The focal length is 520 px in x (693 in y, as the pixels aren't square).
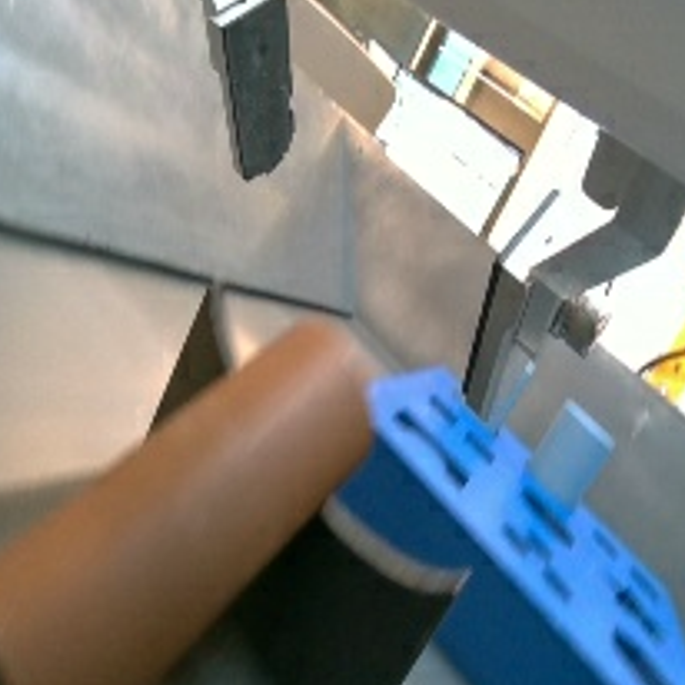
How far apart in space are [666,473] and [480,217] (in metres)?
1.942

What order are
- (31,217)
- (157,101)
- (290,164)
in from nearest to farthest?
(31,217), (157,101), (290,164)

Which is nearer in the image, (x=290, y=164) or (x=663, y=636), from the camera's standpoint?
(x=663, y=636)

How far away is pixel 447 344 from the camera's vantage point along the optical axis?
0.592 metres

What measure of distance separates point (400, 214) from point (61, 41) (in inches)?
15.81

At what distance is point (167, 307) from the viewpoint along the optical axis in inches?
13.77

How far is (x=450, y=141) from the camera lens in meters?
2.379

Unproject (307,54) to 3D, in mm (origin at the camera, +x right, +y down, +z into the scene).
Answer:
(-81, -503, 1210)

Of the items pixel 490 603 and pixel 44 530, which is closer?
pixel 44 530

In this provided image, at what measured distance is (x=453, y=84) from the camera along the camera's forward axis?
10.751 ft

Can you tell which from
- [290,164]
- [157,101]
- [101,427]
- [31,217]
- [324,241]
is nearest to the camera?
[101,427]

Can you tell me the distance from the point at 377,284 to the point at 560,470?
0.297 m

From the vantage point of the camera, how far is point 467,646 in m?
0.258

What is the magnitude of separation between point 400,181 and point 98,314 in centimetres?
43.9

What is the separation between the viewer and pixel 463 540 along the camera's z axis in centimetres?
25.9

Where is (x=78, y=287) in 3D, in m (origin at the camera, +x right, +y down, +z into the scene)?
(-0.152, -0.024, 0.296)

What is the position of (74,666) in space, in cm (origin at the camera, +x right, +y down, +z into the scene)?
(-5.4, 4.9, 10.3)

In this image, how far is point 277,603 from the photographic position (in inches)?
6.93

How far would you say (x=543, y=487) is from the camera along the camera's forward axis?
0.400m

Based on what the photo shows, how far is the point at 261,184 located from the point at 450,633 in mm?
354

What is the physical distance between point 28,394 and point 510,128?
3181 mm

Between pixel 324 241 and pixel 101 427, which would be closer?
pixel 101 427

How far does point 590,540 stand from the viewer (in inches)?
15.02
